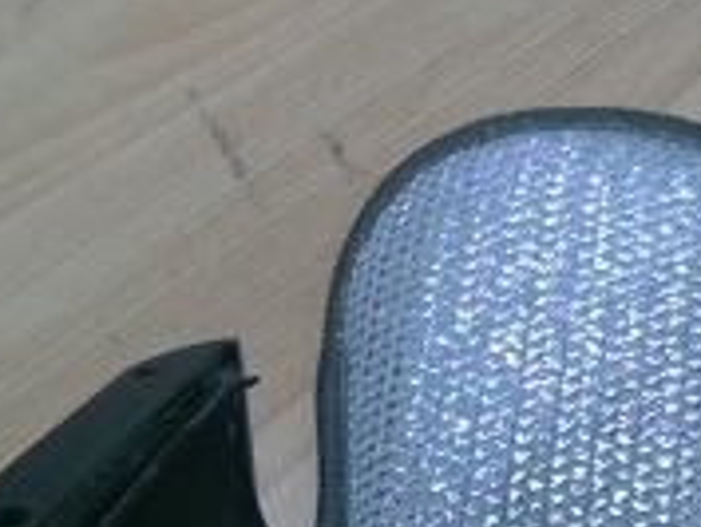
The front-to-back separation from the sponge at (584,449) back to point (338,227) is 5.1 centimetres.
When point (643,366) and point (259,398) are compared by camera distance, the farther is point (259,398).
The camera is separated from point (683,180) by 15.5 centimetres.
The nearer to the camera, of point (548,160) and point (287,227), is point (548,160).
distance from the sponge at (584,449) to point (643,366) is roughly 1.8 centimetres
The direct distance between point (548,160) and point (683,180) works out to 2.6 centimetres.
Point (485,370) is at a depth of 14.9 centimetres.
